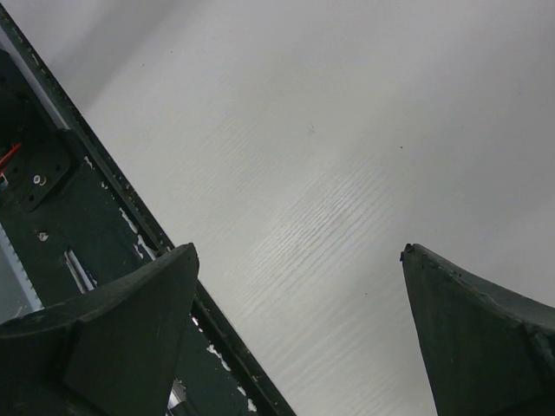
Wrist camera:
The spot at pixel (432, 315) is at a depth of 11 centimetres.
Given the spot at pixel (49, 263) and the spot at pixel (267, 204), the farther one from the lens is the spot at pixel (49, 263).
The spot at pixel (329, 214) is at a depth of 26 centimetres.
Checking the spot at pixel (124, 19) against the spot at pixel (373, 128), the one with less depth is the spot at pixel (373, 128).
The distance from the camera to the spot at pixel (414, 380) is 23 centimetres.
